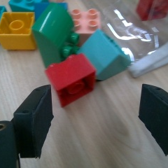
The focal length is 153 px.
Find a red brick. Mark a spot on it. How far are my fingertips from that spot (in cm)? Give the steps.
Where the fingertips would meet: at (95, 93), depth ≈ 11.2 cm
Red brick: at (72, 79), depth ≈ 10.3 cm
Ahead = object depth − fingertip depth = 10.3 − 11.2 = -0.9 cm
Right of the fingertips ≈ -1.6 cm
Down from the fingertips ≈ -1.0 cm
Total distance = √(ahead² + right² + down²) = √((-0.9)² + (-1.6)² + (-1.0)²) = 2.1 cm
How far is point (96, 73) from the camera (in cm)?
12.4
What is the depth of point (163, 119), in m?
0.073
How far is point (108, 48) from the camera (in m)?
0.119
